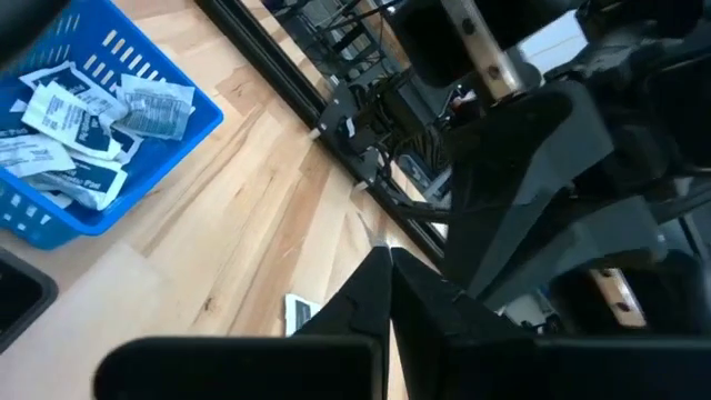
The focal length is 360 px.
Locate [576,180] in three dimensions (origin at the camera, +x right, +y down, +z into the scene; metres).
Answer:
(0.088, -0.009, 0.145)

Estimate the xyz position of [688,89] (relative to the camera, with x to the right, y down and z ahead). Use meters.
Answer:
(0.116, -0.040, 0.125)

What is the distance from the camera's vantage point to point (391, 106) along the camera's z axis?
0.484 m

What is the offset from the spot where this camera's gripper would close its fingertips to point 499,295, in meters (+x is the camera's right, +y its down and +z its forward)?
(0.035, 0.010, 0.004)

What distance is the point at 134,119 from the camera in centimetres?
25.9

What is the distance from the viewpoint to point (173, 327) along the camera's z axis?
23.1cm

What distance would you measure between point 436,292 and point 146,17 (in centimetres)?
41.6

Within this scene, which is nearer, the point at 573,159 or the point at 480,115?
the point at 573,159

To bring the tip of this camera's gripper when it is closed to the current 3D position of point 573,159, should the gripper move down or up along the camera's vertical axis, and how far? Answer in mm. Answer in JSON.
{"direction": "up", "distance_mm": 34}

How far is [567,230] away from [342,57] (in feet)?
9.966

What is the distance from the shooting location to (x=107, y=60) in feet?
0.857

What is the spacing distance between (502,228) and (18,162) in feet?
0.808

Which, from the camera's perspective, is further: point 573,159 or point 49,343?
point 49,343

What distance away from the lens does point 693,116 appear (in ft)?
0.419

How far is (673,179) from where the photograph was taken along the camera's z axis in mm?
139

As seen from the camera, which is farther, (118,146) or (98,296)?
(118,146)

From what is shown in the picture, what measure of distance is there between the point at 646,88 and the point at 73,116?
0.310m

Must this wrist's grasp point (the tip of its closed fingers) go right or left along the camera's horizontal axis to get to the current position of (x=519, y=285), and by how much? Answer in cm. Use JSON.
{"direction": "right", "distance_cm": 4.3}

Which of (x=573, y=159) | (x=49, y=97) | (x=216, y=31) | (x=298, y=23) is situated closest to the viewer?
(x=573, y=159)

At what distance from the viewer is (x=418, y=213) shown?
1.933ft

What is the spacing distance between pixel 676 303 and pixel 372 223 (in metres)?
0.396

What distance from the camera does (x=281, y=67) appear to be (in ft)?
1.681

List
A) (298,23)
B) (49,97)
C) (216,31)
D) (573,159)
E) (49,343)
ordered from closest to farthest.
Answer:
(573,159), (49,343), (49,97), (216,31), (298,23)

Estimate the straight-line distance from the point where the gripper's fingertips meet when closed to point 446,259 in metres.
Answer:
0.025

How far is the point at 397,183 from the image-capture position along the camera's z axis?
638 mm

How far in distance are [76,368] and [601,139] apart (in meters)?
0.258

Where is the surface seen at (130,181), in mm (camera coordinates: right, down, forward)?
(-152, -15, 238)
